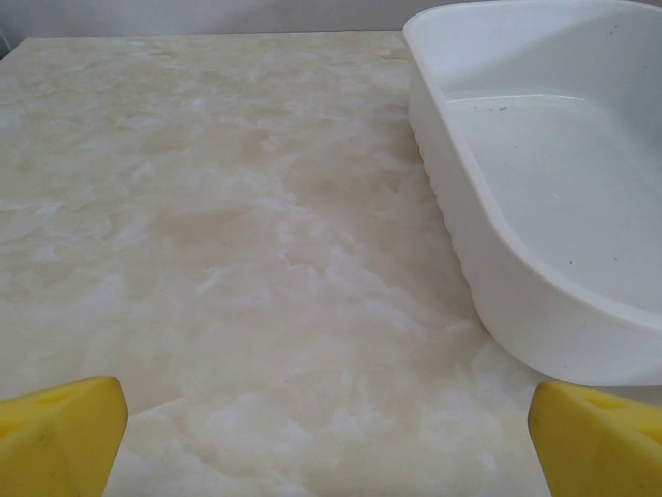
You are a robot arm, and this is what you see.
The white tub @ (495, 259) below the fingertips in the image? No.
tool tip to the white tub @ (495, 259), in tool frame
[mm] About 57 millimetres right, 9 millimetres up and 54 millimetres forward.
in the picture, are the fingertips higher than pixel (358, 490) Yes.
